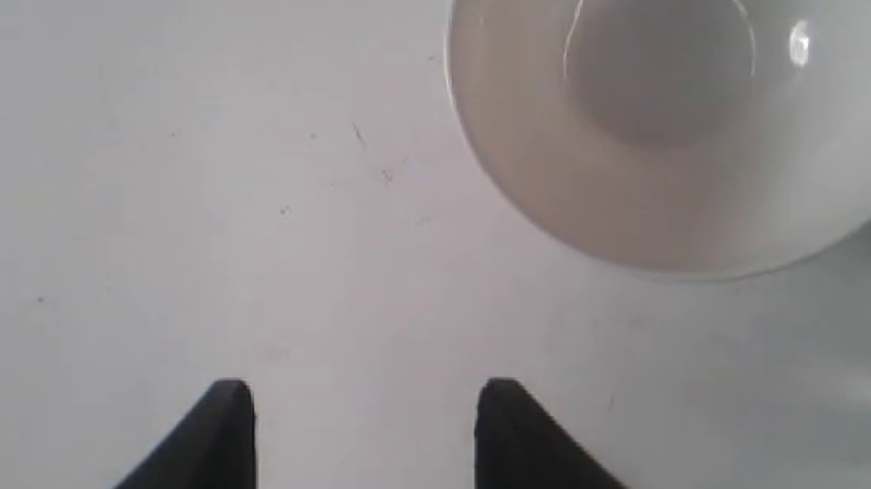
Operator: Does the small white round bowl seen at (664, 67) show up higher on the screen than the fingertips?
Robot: Yes.
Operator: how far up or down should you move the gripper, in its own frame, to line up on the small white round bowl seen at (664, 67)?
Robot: Up: 33 millimetres.
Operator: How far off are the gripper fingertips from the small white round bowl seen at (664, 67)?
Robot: Approximately 163 millimetres.
